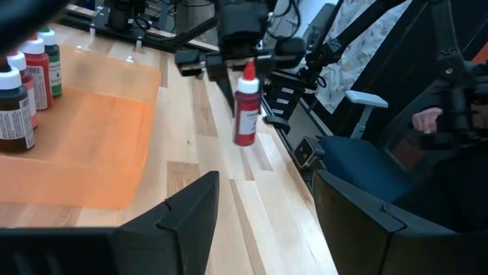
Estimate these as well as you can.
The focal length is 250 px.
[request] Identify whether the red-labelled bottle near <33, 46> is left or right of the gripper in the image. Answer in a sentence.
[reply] For alignment with the red-labelled bottle near <33, 46>, the direction of travel is left.
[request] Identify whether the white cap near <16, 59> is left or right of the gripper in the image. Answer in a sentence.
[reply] For alignment with the white cap near <16, 59>, the direction of travel is left.
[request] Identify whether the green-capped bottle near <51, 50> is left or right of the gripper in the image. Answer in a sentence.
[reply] For alignment with the green-capped bottle near <51, 50>, the direction of travel is left.
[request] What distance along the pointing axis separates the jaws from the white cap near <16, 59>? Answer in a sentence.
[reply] In the gripper's forward direction, the gap from the tips to the white cap near <16, 59> measures 17.1 centimetres.
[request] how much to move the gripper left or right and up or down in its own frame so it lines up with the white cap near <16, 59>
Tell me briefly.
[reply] Go 25.1 centimetres left and 4.7 centimetres up.
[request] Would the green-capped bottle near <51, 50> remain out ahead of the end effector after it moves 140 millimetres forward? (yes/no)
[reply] Yes.
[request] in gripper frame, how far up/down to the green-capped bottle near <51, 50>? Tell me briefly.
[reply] Move the gripper 5.6 centimetres up.
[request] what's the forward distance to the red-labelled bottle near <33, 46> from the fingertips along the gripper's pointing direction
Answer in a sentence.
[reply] Moving straight along its axis, the tool tip reaches the level of the red-labelled bottle near <33, 46> after 21.8 centimetres.
